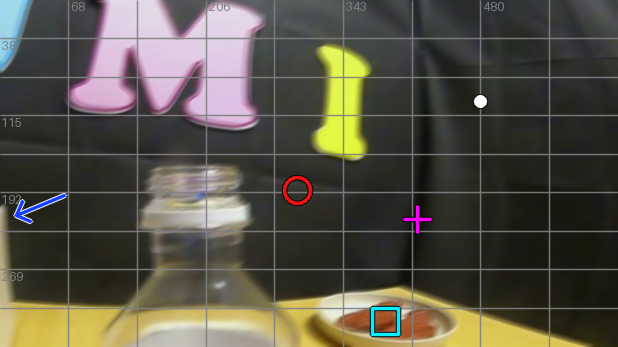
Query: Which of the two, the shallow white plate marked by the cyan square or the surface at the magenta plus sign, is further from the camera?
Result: surface at the magenta plus sign
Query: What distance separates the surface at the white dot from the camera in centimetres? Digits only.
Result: 100.3
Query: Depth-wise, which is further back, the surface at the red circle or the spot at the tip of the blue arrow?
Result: surface at the red circle
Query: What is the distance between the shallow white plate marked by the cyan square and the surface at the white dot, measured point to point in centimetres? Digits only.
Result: 83.6
